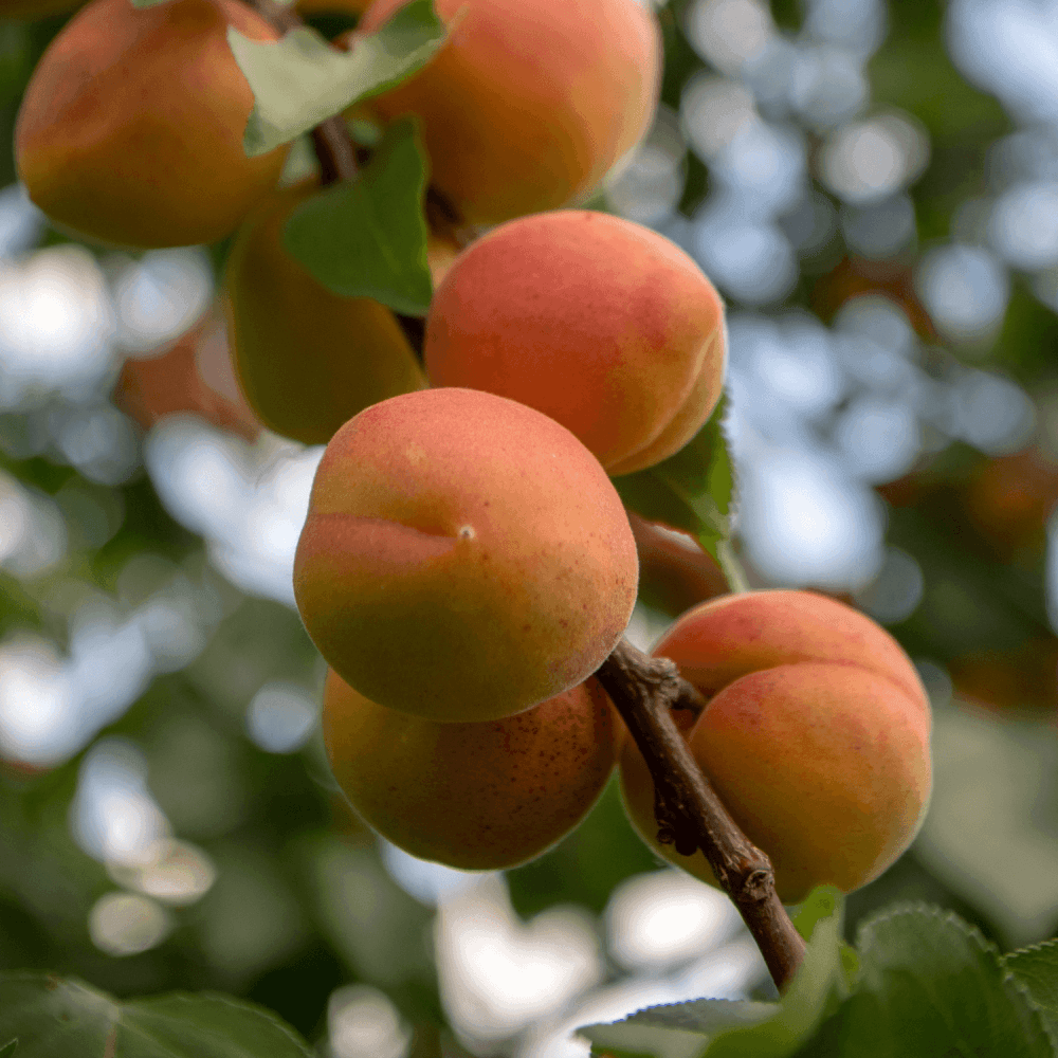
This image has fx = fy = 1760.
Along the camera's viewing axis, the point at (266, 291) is 35.9 centimeters out.
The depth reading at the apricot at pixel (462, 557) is 24.3 centimeters.
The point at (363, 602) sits 24.5 centimeters from the camera.
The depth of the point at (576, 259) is 29.2 centimeters.
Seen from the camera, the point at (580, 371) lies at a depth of 28.5 centimeters.
